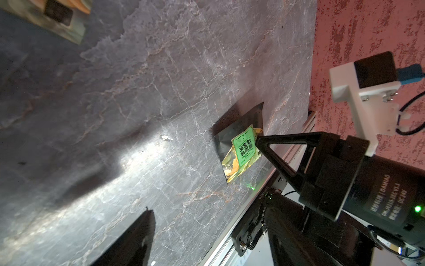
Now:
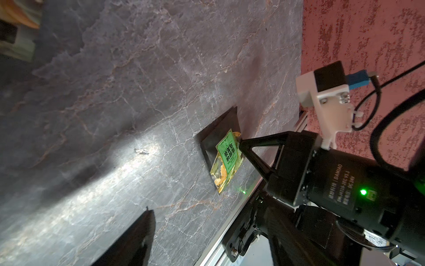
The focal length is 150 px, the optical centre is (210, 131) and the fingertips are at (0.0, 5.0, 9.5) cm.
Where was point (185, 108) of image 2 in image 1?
[206, 99]
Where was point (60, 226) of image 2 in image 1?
[93, 202]
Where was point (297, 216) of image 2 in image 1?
[306, 213]
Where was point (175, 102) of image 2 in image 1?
[198, 92]
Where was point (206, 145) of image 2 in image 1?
[221, 137]
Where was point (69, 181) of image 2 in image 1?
[104, 161]
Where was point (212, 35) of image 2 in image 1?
[234, 29]
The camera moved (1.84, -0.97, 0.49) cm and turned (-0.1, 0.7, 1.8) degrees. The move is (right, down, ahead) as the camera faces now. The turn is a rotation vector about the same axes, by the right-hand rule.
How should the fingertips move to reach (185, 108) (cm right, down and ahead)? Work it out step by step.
Match in image 1: (206, 99)
Lens distortion: small
Corrected for the turn = (206, 99) rotated by (0.1, -0.7, -1.8) degrees = (203, 99)
Shift in x = 203 - 185 = 18 px
Pixels from centre = 203 - 210 = -7 px
Depth = (focal length * move right - pixels from centre * move ahead) / shift = (150 * 1.84 - (-7) * 0.49) / 18 = (276 - (-3.43)) / 18 = 279.43 / 18 = 15.5 cm
Right of the camera = (x - centre x) * depth / focal length = (185 - 210) * 15.5 / 150 = -2.6 cm
Down from the camera = (y - centre y) * depth / focal length = (108 - 131) * 15.5 / 150 = -2.4 cm
Offset = (right, down, depth) - fingertips = (-2.6, -2.4, 15.5) - (0.0, 5.0, 9.5) = (-2.6, -7.4, 6.0) cm
Between the fingers? no
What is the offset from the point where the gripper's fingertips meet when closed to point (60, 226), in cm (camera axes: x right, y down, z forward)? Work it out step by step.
Match in image 1: (93, 202)
Lens distortion: small
Corrected for the turn = (93, 202) rotated by (0.1, -0.7, -1.8) degrees = (92, 206)
Shift in x = 92 - 60 = 32 px
Pixels from centre = 92 - 210 = -118 px
Depth = (focal length * move right - pixels from centre * move ahead) / shift = (150 * 1.84 - (-118) * 0.49) / 32 = (276 - (-57.82)) / 32 = 333.82 / 32 = 10.4 cm
Right of the camera ≈ -10.5 cm
Down from the camera ≈ 6.2 cm
Offset = (right, down, depth) - fingertips = (-10.5, 6.2, 10.4) - (0.0, 5.0, 9.5) = (-10.5, 1.2, 0.9) cm
Between the fingers? no
